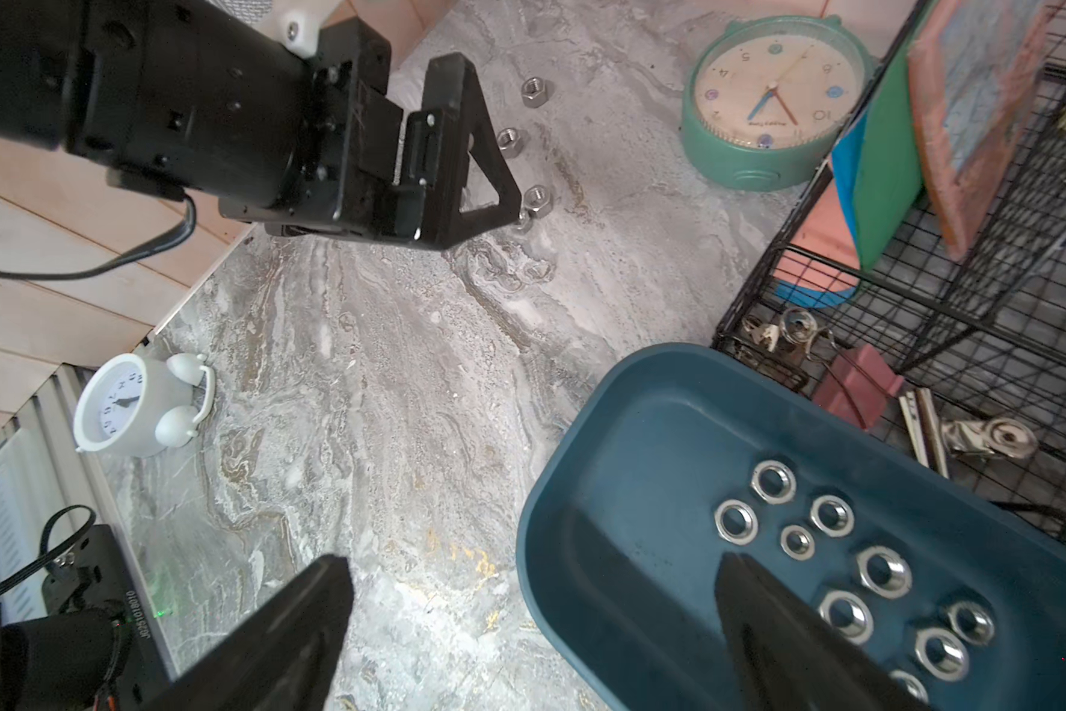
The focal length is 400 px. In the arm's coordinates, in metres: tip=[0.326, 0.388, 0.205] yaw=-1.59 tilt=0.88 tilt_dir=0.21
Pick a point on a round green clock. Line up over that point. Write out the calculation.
Round green clock: at (778, 77)
Where the gripper would land: (614, 541)
Gap right in the image ~ 0.146 m
Gap up in the image ~ 0.302 m
Image right, in the arm's axes = (cos(yaw), sin(yaw)) = (cos(-1.59), sin(-1.59)) = (-0.019, -1.000)
Image up, in the arm's axes = (-sin(yaw), cos(yaw)) = (1.000, -0.019)
Move = gap right * image right + gap up * image up = 0.146 * (-0.019, -1.000) + 0.302 * (1.000, -0.019) = (0.299, -0.152) m
Target = tip + move = (0.326, 0.388) + (0.299, -0.152) = (0.625, 0.236) m
Length of the move = sqrt(0.299**2 + (-0.152)**2) = 0.335 m
Already lined up (within 0.02 m)? 0.335 >= 0.02, so no
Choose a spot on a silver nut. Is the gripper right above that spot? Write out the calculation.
Silver nut: at (538, 197)
Where the gripper would land: (614, 541)
Gap right in the image ~ -0.050 m
Gap up in the image ~ 0.260 m
Image right, in the arm's axes = (cos(yaw), sin(yaw)) = (cos(-1.59), sin(-1.59)) = (-0.019, -1.000)
Image up, in the arm's axes = (-sin(yaw), cos(yaw)) = (1.000, -0.019)
Move = gap right * image right + gap up * image up = -0.050 * (-0.019, -1.000) + 0.260 * (1.000, -0.019) = (0.261, 0.045) m
Target = tip + move = (0.326, 0.388) + (0.261, 0.045) = (0.587, 0.433) m
Length of the move = sqrt(0.261**2 + 0.045**2) = 0.265 m
Lined up (within 0.02 m)? 0.265 >= 0.02, so no
